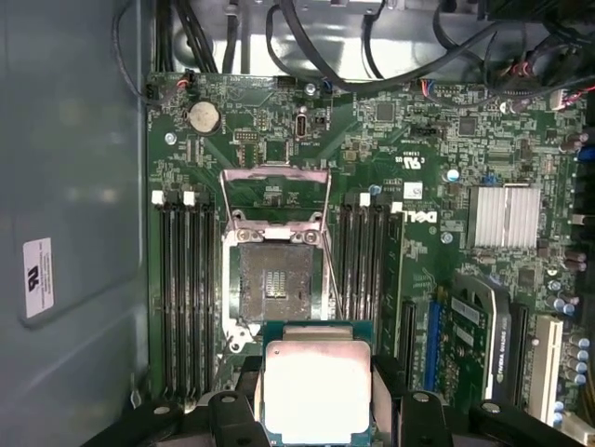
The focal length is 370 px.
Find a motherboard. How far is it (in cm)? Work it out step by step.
Location: (457, 274)
Edge pixels: (148, 236), (584, 259)
Apparent span = √((584 − 148)² + (259 − 236)²) = 437 px
True span ≈ 30.6 cm
Depth = focal length × true span ÷ apparent span = 370 × 30.6 ÷ 437 = 25.9 cm
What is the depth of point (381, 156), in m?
0.257
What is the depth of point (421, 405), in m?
0.107
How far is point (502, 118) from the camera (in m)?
0.257
